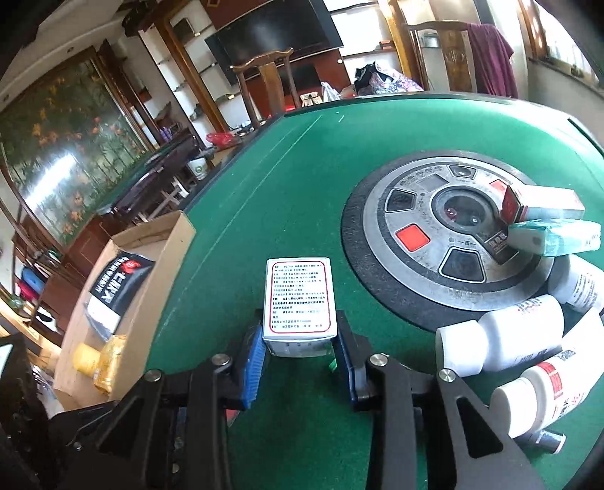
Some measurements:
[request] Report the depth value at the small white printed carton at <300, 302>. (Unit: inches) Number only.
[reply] 4.3
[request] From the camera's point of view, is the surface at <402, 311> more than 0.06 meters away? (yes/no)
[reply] Yes.
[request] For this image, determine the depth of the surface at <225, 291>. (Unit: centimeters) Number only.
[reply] 21.0
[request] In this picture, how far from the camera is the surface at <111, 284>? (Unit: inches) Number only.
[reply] 8.7
